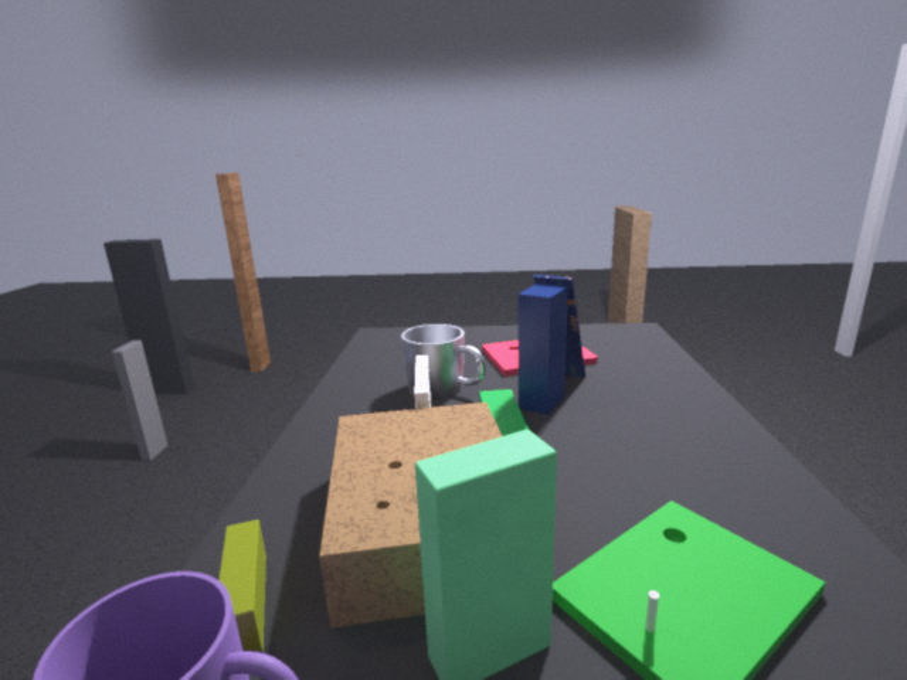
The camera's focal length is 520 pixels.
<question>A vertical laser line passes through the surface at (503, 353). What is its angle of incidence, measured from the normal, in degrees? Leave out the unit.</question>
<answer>1</answer>
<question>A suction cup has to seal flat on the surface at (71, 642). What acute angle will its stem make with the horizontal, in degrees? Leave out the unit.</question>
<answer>0</answer>
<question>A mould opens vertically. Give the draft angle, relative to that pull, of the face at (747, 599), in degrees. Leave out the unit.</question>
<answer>90</answer>
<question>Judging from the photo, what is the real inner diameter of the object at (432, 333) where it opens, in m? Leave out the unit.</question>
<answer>0.08</answer>
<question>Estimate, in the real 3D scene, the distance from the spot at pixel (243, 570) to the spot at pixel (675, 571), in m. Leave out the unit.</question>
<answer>0.32</answer>
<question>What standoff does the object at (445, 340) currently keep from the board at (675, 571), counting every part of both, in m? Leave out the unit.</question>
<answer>0.29</answer>
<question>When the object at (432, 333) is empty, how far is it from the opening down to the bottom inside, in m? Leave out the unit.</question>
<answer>0.08</answer>
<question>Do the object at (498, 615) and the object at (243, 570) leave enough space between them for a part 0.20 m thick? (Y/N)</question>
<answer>N</answer>
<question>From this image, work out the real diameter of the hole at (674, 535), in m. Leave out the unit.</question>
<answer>0.02</answer>
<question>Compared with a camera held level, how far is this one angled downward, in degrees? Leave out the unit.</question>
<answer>19</answer>
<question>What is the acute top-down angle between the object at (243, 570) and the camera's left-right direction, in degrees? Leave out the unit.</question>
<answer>72</answer>
